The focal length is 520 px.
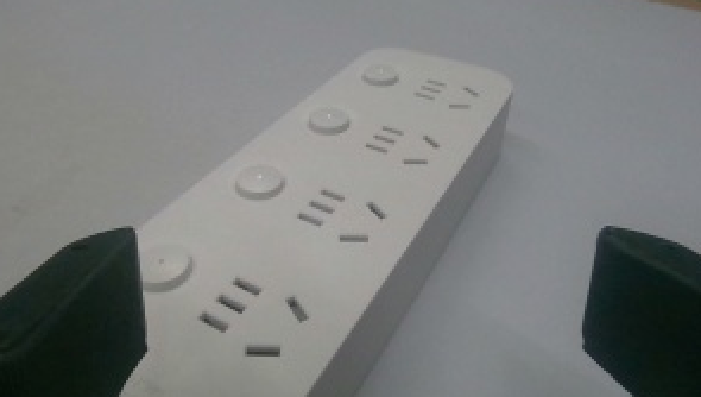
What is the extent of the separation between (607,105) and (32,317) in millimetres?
279

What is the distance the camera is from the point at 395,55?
232mm

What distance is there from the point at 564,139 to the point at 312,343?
180 millimetres

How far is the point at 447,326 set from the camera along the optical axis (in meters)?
0.16

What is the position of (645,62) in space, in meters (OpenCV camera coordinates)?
(0.170, -0.078, 0.317)

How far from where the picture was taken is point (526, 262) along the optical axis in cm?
18.3

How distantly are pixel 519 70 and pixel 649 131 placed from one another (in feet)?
0.25

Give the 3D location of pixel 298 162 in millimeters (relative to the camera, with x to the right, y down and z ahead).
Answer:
(-17, -11, 165)

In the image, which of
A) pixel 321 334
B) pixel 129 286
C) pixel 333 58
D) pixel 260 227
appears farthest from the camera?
pixel 333 58

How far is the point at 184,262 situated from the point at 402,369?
0.07 meters

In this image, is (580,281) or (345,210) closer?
(345,210)

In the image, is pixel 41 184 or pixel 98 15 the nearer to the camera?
pixel 41 184

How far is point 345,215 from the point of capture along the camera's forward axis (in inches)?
5.74

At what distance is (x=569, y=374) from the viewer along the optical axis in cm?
14.9

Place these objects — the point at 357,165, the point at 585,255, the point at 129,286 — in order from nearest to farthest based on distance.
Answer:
1. the point at 129,286
2. the point at 357,165
3. the point at 585,255

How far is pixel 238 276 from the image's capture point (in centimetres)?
12.6

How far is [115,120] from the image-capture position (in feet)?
0.78

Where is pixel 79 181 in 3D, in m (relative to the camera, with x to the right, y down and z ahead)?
(-0.110, -0.007, 0.200)

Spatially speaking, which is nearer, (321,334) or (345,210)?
(321,334)

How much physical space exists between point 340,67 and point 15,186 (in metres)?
0.17

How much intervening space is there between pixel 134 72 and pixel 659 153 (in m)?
0.26

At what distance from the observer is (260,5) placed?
36.3 centimetres

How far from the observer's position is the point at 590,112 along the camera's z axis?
26.7cm
